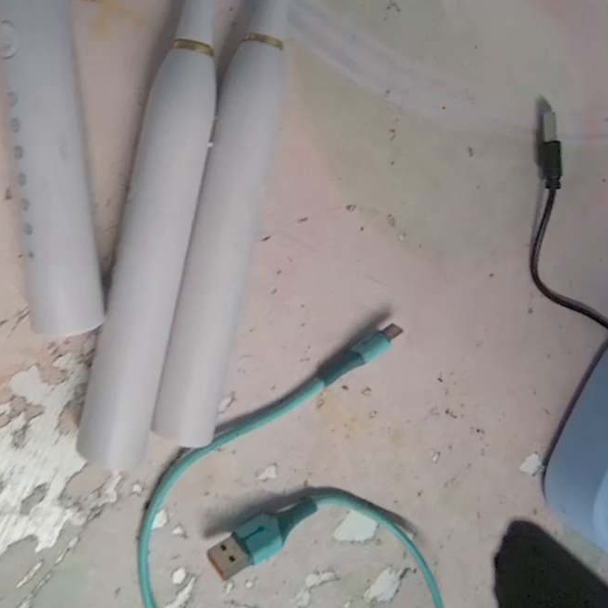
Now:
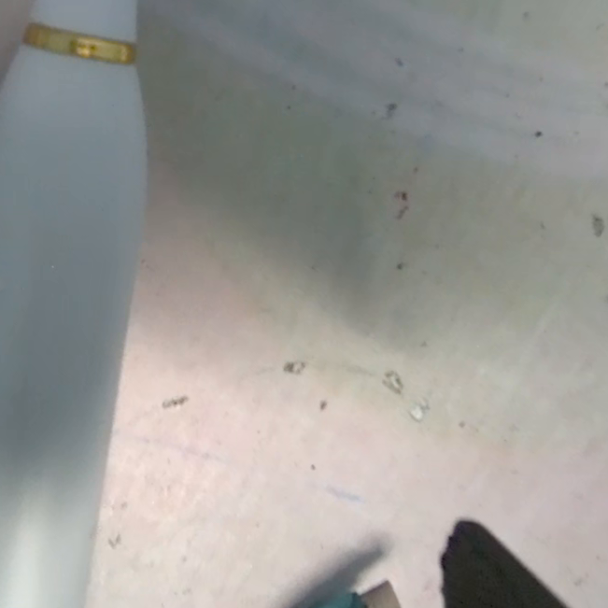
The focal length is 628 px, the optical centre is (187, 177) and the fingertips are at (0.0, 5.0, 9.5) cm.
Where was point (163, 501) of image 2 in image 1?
[295, 272]
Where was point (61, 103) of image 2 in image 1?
[256, 62]
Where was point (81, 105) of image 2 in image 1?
[263, 63]
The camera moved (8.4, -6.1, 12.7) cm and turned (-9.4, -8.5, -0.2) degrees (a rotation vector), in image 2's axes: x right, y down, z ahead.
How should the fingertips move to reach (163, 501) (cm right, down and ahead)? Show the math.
Match in image 1: (295, 272)
Lens distortion: small
Without the rotation = (295, 272) rotated by (9.4, 8.5, 0.2) degrees = (392, 170)
Parallax in y = 170 − 501 = -331 px
Pixels from centre = 170 − 177 = -7 px
Depth = (focal length × move down − pixels from centre × move ahead) / parallax = (628 × (-6.1) − (-7) × 12.7) / (-331) = (-3830.8 − (-88.9)) / (-331) = -3741.9 / (-331) = 11.3 cm
Right of the camera ≈ -0.4 cm
Down from the camera ≈ 5.4 cm
Offset = (right, down, depth) − fingertips = (-0.4, 5.4, 11.3) − (0.0, 5.0, 9.5) = (-0.4, 0.4, 1.8) cm
Between the fingers? maybe
